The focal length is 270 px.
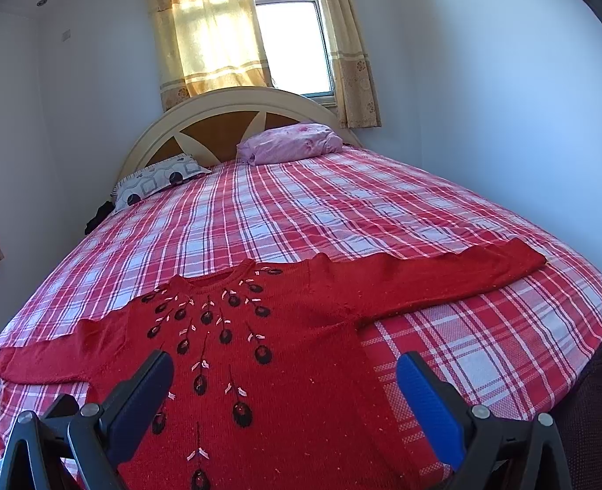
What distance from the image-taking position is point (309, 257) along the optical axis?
498 millimetres

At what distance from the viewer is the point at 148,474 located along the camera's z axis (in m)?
0.160

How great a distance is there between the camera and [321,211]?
0.696 m

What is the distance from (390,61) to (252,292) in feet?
7.212

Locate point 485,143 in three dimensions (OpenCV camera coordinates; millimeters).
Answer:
(1193, -689, 1353)

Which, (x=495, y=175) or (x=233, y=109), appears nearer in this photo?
(x=495, y=175)

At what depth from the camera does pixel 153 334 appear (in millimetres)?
353

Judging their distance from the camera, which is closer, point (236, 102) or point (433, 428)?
point (433, 428)

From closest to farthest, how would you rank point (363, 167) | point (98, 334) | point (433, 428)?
point (433, 428)
point (98, 334)
point (363, 167)

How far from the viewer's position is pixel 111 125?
1.515 m

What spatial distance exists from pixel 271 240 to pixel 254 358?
0.333 m

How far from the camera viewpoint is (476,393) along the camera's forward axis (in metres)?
0.210

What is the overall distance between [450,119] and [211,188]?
1.715m

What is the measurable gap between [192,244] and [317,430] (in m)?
0.541

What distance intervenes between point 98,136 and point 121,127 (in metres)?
0.212

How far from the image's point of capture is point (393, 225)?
0.579m

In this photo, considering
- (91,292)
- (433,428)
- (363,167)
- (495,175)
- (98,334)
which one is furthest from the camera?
(495,175)

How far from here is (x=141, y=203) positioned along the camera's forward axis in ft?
4.066

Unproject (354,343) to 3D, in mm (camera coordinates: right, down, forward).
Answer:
(60, 107, 281)

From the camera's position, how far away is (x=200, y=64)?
1.495m

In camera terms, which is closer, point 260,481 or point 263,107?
point 260,481

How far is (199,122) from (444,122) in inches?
69.97

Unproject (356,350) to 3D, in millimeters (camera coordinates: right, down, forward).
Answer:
(62, 112, 272)
